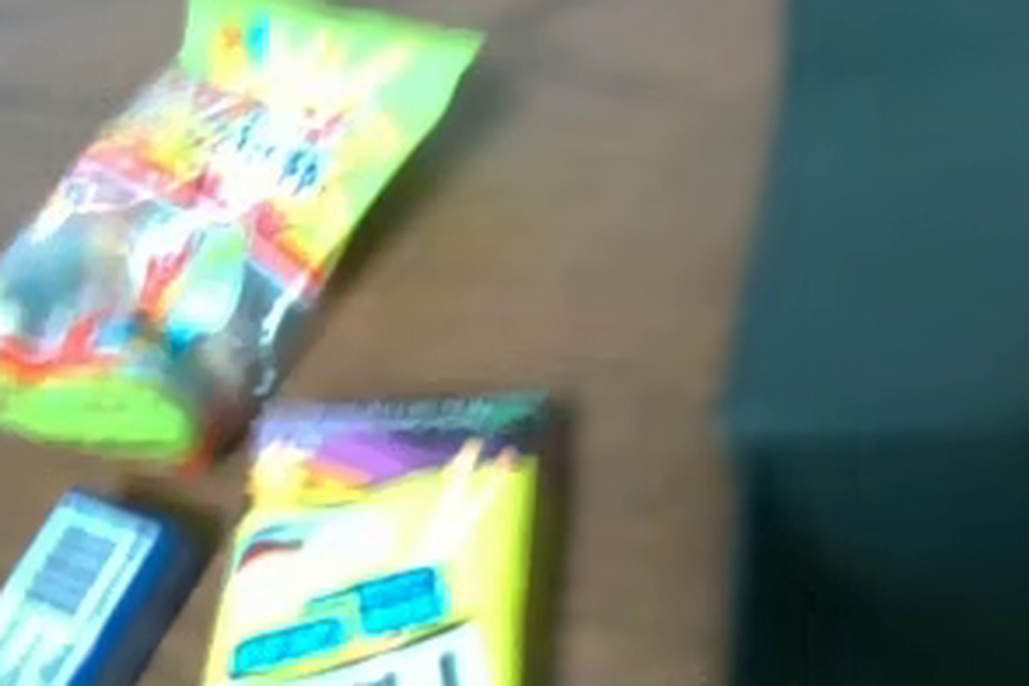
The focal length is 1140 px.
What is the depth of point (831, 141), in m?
0.320
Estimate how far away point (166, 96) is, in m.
0.384
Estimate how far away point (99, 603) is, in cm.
29.1
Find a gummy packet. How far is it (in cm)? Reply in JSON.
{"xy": [106, 348], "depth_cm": 32.4}
